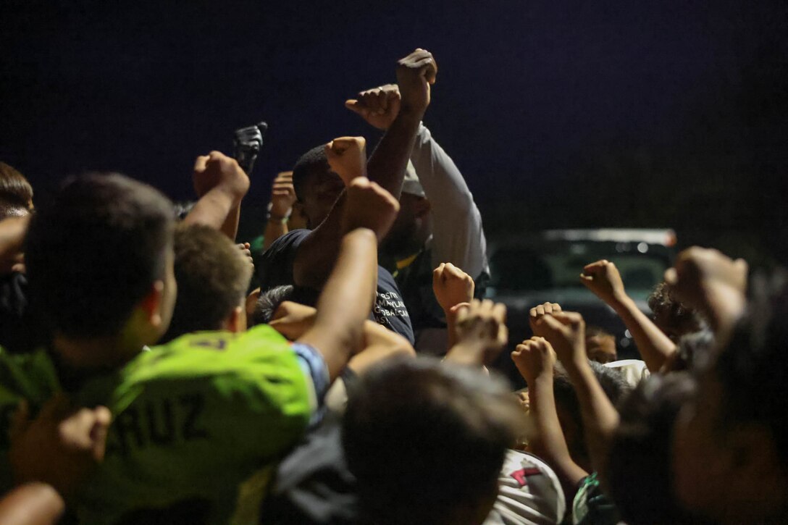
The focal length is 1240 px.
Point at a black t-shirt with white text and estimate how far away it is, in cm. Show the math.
Position in the image: (284, 275)
Edge pixels: (261, 256), (410, 318)
Apparent size = sqrt((410 - 261)**2 + (318 - 256)**2) = 161 px
Physical size ~ 51.0 cm
Depth = focal length * physical size / apparent size = 1240 * 51.0 / 161 = 392.8 cm
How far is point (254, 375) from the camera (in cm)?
273.2
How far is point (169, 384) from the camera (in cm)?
275.4
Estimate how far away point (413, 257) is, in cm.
510.4
